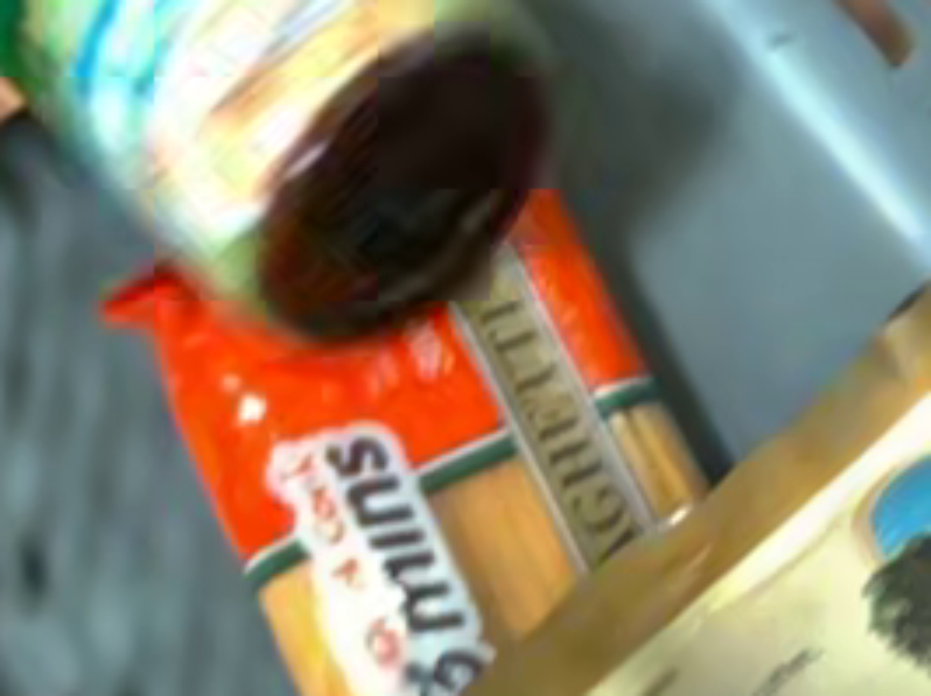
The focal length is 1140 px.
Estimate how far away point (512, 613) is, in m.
0.21
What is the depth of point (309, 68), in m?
0.16
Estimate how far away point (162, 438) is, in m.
0.24
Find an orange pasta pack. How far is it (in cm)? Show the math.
Position in the image: (442, 459)
Opposite edges: (228, 536), (624, 335)
Apparent size = √((624 - 228)² + (536 - 335)²) = 444 px
Real size ≈ 8.7 cm
Distance from the camera = focal length · real size / apparent size = 1140 · 8.7 / 444 = 22.3 cm
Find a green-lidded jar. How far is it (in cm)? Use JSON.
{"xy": [239, 26], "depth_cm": 16.1}
